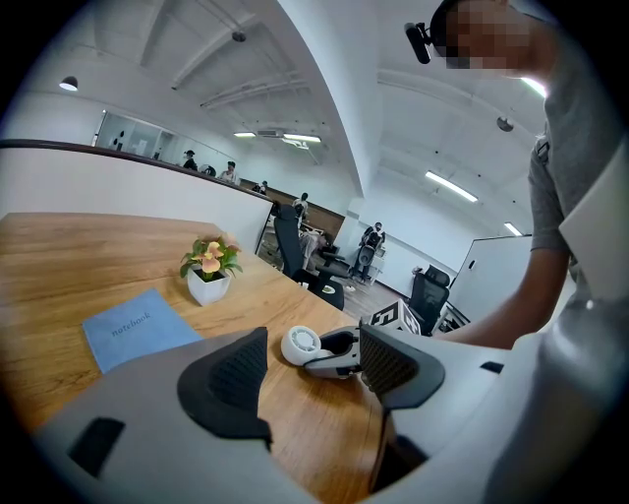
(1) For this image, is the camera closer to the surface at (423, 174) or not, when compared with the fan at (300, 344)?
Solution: No.
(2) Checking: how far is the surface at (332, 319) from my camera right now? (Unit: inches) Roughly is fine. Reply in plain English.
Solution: From the viewpoint of this photo, the surface at (332, 319) is 17 inches away.
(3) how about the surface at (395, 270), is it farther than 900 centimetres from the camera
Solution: No.
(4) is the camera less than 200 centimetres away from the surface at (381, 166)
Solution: No.
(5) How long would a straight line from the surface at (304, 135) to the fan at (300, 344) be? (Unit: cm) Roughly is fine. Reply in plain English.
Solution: From the surface at (304, 135) to the fan at (300, 344) it is 441 centimetres.
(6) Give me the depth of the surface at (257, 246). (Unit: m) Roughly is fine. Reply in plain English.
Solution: The surface at (257, 246) is at a depth of 1.22 metres.
